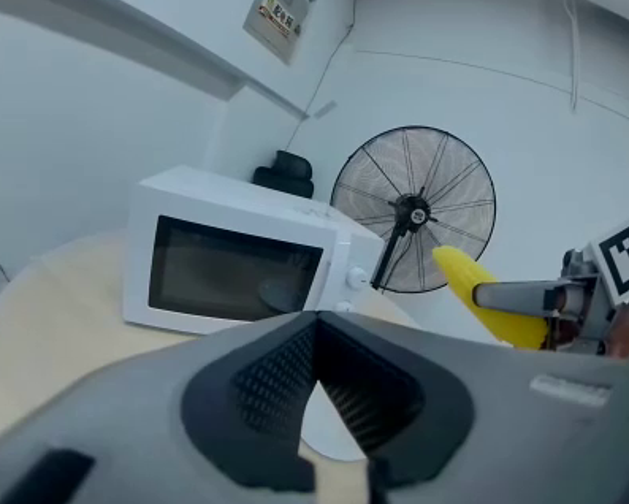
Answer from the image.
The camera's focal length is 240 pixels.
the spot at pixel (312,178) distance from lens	176.9 cm
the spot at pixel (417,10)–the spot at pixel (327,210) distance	193.2 cm
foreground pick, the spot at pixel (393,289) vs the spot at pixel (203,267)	The spot at pixel (203,267)
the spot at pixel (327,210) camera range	60.4 cm
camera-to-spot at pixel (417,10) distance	115.5 cm
